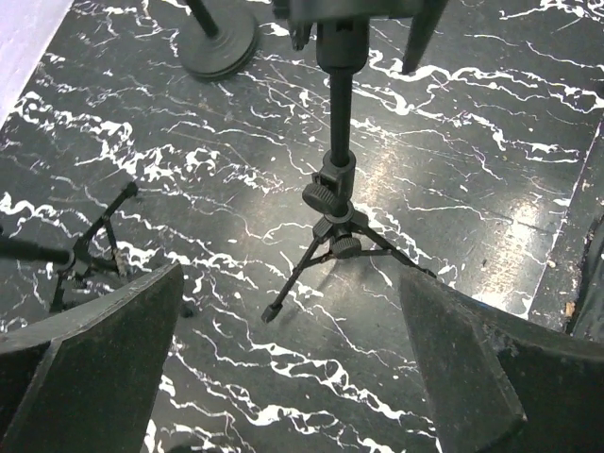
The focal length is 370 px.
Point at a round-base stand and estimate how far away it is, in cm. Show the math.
Location: (210, 58)
Edge pixels: (180, 60), (256, 22)
Apparent size = √((256 − 180)² + (60 − 22)²) = 85 px
Physical size ≈ 10.5 cm
Depth = focal length × physical size / apparent size = 370 × 10.5 / 85 = 45.7 cm
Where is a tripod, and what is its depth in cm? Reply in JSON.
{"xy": [338, 186], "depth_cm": 23.2}
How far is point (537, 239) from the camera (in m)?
0.339
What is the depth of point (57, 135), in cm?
50.4
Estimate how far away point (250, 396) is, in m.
0.369
